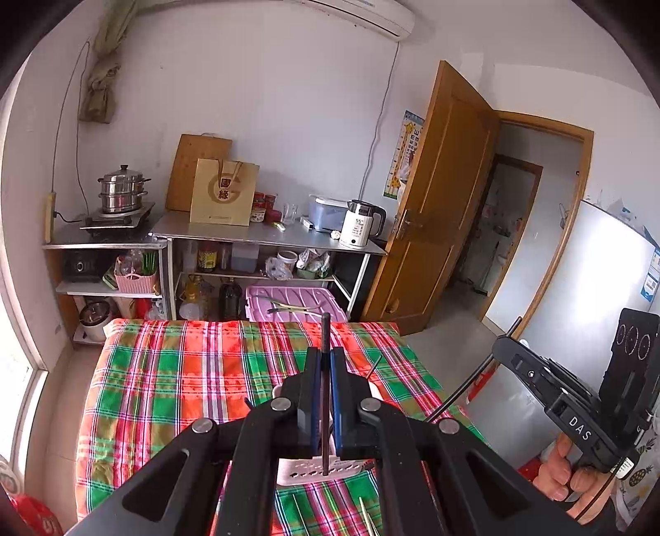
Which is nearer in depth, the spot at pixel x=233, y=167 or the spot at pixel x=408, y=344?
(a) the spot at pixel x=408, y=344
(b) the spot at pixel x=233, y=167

(b) the spot at pixel x=233, y=167

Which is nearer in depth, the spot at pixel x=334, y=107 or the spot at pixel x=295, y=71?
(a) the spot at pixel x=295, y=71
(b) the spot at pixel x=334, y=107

(a) the spot at pixel x=295, y=71

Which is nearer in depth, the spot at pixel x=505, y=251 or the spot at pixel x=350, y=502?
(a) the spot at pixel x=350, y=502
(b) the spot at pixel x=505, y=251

(a) the spot at pixel x=350, y=502

